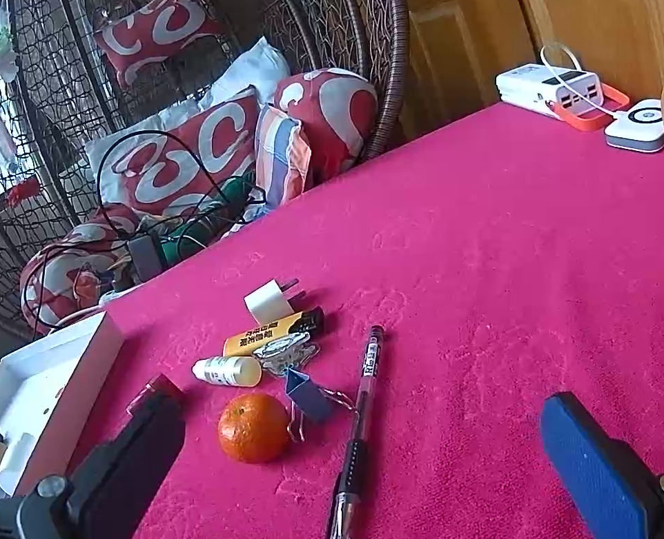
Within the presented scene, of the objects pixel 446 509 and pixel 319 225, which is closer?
pixel 446 509

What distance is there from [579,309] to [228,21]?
1065 mm

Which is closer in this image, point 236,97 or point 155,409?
point 155,409

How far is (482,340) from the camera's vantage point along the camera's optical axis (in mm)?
220

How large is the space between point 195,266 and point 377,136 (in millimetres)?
286

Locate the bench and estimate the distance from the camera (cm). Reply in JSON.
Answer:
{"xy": [574, 287], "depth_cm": 21.4}

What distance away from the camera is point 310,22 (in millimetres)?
837

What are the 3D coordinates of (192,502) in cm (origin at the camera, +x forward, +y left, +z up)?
(21.2, 8.4, -13.5)

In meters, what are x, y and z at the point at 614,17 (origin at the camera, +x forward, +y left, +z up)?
(0.321, -0.298, 0.274)

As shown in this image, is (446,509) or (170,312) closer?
(446,509)

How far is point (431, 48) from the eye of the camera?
0.73 metres

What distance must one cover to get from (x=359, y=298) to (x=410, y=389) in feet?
0.34

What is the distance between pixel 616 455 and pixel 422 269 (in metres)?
0.23

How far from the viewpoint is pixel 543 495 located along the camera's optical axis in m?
0.14

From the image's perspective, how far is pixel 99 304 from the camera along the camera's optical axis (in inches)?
22.10

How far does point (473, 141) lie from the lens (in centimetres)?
44.4

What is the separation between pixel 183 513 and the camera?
20.8cm

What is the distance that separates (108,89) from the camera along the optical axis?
3.182 ft
